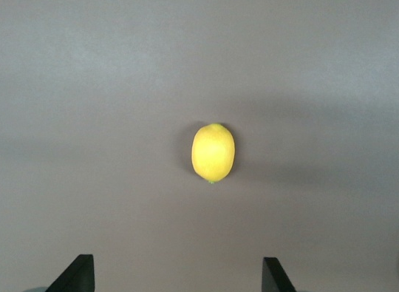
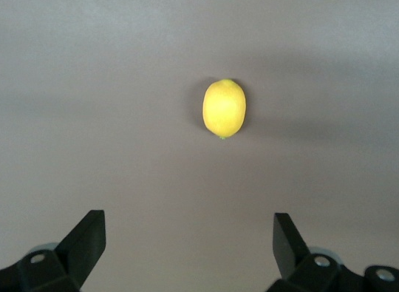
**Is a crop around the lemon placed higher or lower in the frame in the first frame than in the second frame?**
lower

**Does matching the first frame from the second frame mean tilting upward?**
yes

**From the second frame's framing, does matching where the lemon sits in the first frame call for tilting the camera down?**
no

